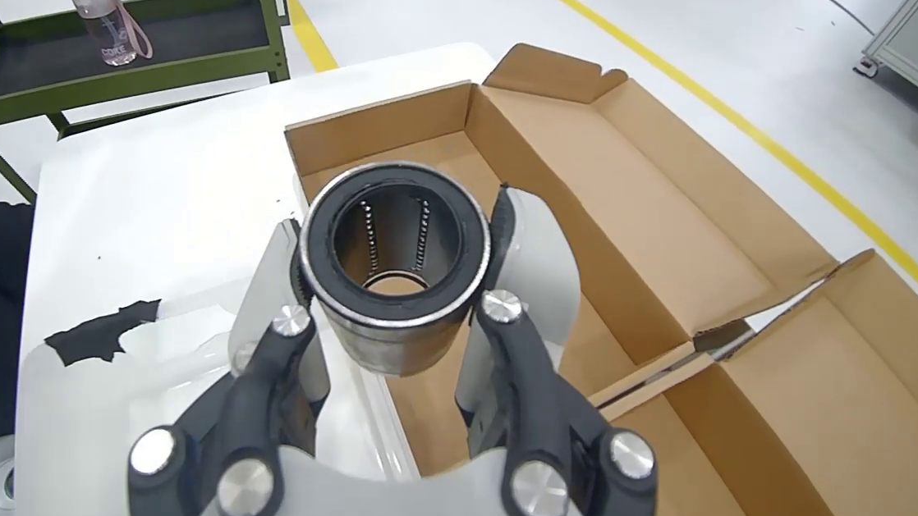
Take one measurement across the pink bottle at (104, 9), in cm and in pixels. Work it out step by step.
Physical size ≈ 8.8 cm
Endpoints: (84, 21), (121, 0)
Size in pixels = √((121 − 84)² + (21 − 0)²) = 43 px
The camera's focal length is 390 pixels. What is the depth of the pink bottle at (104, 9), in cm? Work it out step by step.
Distance = focal length × physical size / size in pixels = 390 × 8.8 / 43 = 79.8 cm
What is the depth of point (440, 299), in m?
0.099
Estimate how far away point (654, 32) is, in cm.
176.4
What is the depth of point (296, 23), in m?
1.753
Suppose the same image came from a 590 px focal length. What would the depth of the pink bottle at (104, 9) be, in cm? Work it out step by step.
Distance = focal length × physical size / size in pixels = 590 × 8.8 / 43 = 120.7 cm
